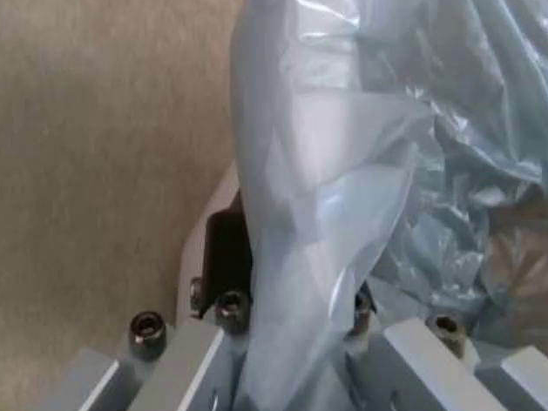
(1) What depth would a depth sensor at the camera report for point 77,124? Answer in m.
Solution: 0.315 meters.
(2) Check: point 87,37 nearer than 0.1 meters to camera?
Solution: No.
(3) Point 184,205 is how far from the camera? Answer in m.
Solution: 0.347 meters.
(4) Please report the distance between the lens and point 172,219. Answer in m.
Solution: 0.341 meters.
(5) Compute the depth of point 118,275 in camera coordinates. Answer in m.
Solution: 0.312 meters.
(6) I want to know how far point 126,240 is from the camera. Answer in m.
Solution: 0.319 meters.
